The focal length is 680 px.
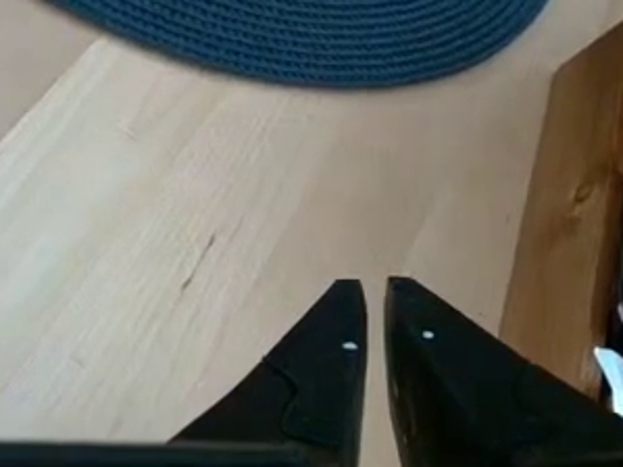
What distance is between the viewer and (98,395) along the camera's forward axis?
0.658 feet

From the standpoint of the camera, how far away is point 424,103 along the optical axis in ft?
0.949

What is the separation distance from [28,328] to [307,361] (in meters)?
0.148

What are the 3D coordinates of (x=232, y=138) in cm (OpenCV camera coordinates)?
(-2.9, -3.5, 24.6)

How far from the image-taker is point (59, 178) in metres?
0.215

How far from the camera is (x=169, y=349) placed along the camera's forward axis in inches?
8.41

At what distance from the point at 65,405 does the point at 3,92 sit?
10.2 centimetres

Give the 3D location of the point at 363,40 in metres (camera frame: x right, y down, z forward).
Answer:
(0.022, -0.083, 0.285)

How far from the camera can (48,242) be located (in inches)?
8.19

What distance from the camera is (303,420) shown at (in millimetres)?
63

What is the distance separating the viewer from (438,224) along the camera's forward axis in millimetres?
272

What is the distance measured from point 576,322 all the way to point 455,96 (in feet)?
0.385

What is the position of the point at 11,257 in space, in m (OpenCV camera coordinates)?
(-0.090, 0.007, 0.202)

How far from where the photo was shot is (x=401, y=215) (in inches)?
10.47

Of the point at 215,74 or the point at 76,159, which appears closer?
the point at 76,159

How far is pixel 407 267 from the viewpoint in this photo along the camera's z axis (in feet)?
0.852

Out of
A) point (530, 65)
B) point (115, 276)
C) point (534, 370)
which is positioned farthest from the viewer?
point (530, 65)

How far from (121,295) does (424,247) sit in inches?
4.62

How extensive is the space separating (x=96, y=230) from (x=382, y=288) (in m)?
0.104

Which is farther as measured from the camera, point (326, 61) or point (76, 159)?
point (326, 61)

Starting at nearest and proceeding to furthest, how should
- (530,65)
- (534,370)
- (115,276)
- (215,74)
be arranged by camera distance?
1. (534,370)
2. (115,276)
3. (215,74)
4. (530,65)

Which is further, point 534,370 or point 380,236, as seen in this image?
point 380,236
